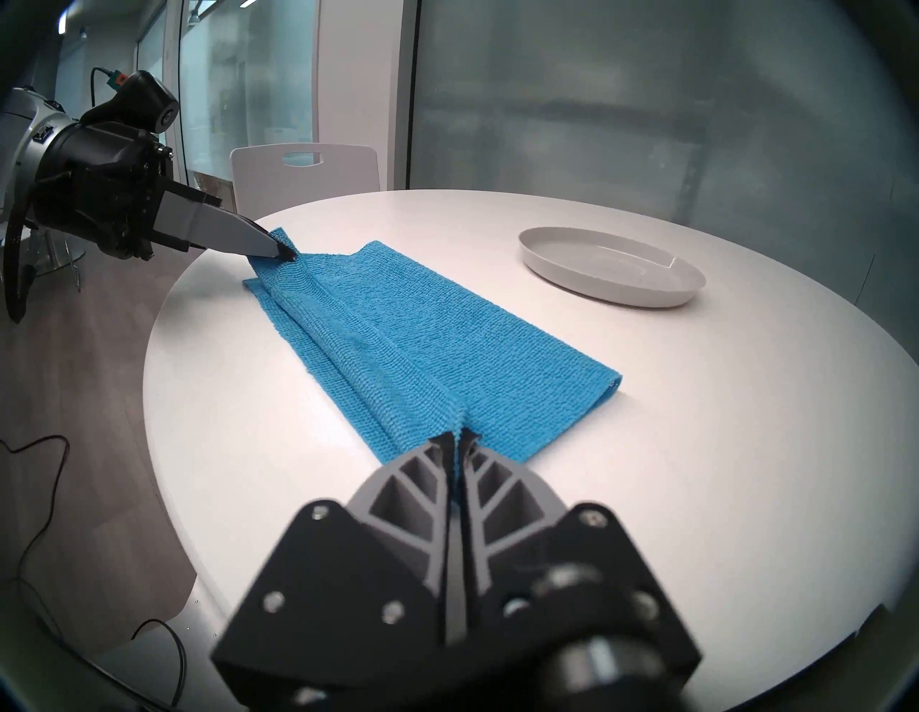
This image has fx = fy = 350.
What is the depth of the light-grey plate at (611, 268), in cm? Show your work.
Physical size ≈ 17.4 cm
Edge pixels: (520, 244), (698, 290)
Apparent size = √((698 − 520)² + (290 − 244)²) = 184 px
Distance = focal length × physical size ÷ apparent size = 350 × 17.4 ÷ 184 = 33.1 cm
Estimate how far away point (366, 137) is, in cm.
122.4
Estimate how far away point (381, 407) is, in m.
0.144
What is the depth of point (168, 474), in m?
0.112
